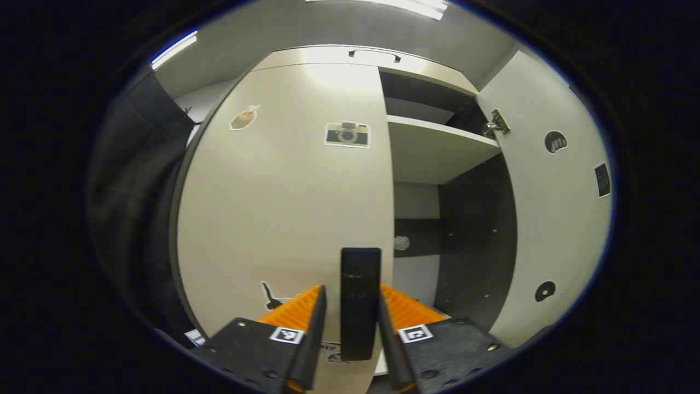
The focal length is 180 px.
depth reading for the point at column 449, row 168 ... 14 in
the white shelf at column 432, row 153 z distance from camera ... 11 in
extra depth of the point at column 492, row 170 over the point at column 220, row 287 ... 5 in
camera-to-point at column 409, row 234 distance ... 20 in
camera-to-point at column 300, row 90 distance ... 8 in
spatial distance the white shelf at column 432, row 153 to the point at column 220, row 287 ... 15 in
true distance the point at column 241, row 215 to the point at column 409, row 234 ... 18 in
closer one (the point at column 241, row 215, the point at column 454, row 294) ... The point at column 241, row 215
